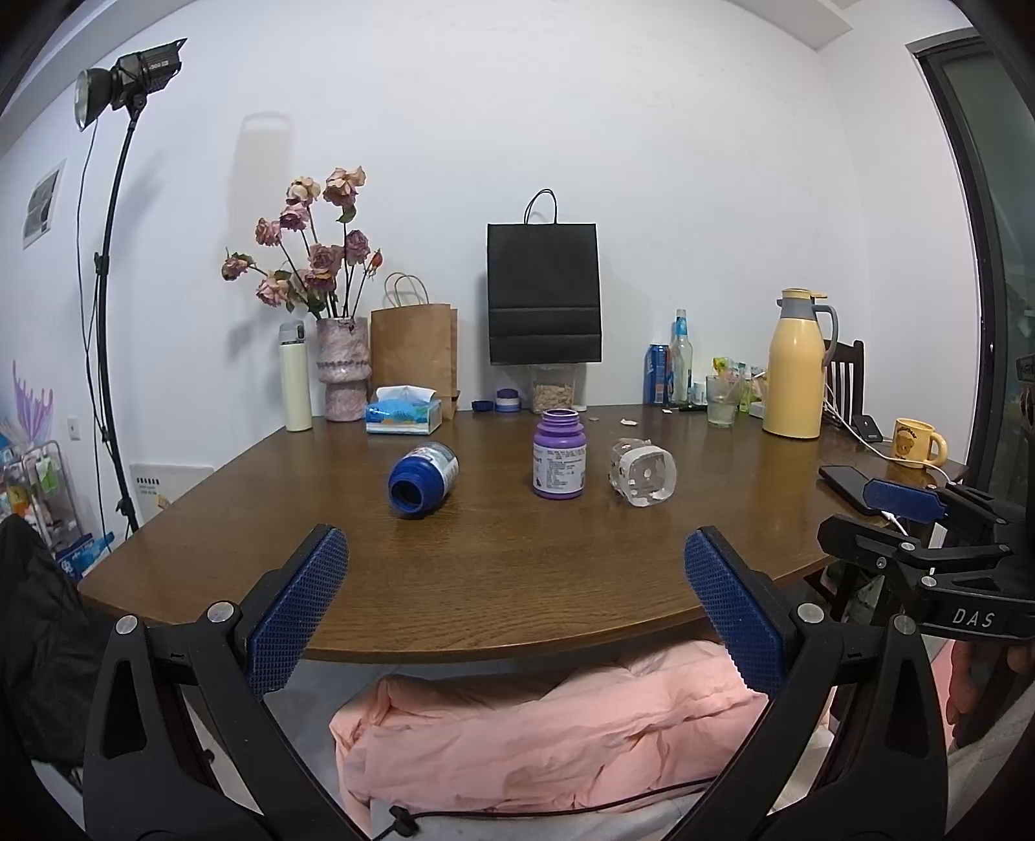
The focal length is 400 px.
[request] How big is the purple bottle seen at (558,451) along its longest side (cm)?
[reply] About 10.5 centimetres, I think.
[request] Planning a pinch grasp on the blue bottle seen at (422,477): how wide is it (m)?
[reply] Something like 0.061 metres.
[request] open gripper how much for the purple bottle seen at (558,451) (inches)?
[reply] 2.4 inches wide.
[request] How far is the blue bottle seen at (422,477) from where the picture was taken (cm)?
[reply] Looks like 40.2 centimetres.
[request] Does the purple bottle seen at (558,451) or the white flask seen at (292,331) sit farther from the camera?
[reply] The white flask, it's more distant.
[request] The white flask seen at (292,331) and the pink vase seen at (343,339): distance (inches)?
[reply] Around 4.7 inches.
